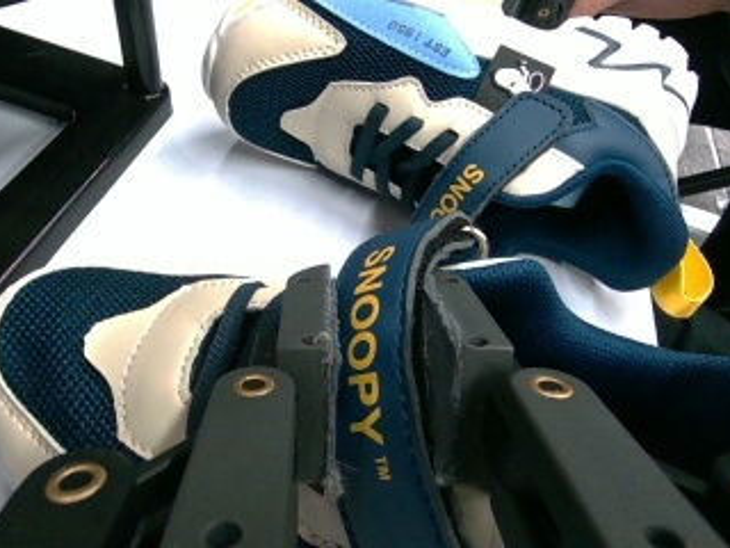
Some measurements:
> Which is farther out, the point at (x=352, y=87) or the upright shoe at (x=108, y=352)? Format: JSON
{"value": "point at (x=352, y=87)"}
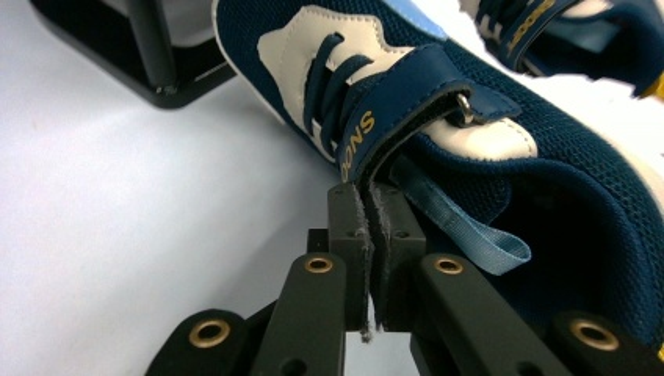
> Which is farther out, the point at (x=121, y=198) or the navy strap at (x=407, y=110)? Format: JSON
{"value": "point at (x=121, y=198)"}
